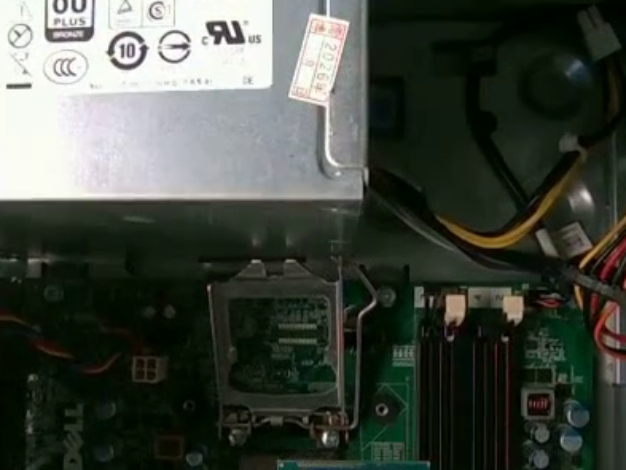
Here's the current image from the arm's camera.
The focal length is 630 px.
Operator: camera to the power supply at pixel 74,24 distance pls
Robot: Around 0.110m
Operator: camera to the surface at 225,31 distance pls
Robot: Around 0.109m
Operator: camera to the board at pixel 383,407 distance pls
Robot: Around 0.239m
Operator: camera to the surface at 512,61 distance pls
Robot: Around 0.261m
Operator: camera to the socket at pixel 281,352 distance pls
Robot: Around 0.243m
